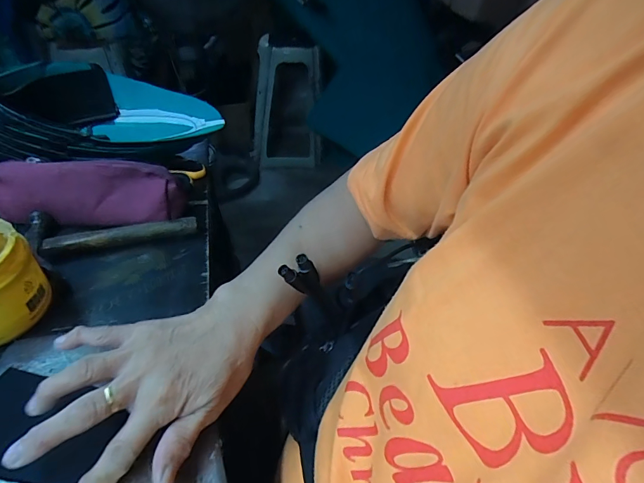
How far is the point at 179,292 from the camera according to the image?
38.7cm

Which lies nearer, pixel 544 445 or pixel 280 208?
pixel 544 445

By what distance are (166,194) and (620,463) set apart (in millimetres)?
427

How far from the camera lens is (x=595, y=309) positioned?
0.161m

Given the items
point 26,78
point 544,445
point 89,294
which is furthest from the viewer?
point 26,78

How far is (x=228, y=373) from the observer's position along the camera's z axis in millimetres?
270

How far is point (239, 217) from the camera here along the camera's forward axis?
1.602m

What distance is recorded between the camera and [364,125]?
1852mm

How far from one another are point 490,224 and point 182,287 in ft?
1.008

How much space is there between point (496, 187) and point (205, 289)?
0.297 meters

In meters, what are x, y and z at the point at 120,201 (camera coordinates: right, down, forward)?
(-0.236, -0.046, 0.421)

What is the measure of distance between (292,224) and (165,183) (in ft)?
0.571

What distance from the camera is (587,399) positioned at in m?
0.153

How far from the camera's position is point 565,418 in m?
0.157

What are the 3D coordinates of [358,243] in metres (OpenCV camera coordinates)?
(0.032, 0.002, 0.363)

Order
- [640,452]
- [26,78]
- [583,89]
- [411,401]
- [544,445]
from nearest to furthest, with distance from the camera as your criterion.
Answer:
[640,452] → [544,445] → [583,89] → [411,401] → [26,78]

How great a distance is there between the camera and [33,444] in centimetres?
21.7

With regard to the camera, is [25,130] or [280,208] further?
[280,208]

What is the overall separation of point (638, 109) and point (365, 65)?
169.8 cm

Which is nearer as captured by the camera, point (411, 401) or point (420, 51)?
point (411, 401)

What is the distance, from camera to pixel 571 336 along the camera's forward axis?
0.166 m

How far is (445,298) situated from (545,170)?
0.255 ft

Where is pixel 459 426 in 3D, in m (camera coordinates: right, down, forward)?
(0.065, 0.090, 0.192)
